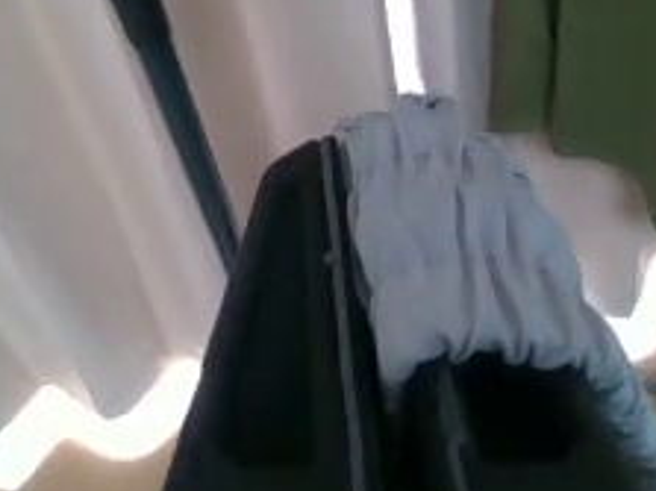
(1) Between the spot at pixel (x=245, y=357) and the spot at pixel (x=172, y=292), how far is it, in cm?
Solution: Around 103.2 cm
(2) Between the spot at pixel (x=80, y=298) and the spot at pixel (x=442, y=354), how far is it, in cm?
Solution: Around 98.8 cm
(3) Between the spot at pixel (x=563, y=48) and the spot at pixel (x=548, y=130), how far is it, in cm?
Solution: Around 12.5 cm
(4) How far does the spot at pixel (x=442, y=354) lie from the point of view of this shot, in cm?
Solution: Around 8.3 cm
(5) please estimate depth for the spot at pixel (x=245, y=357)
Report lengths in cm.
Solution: Around 9.1 cm
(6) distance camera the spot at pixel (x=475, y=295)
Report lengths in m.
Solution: Around 0.084 m
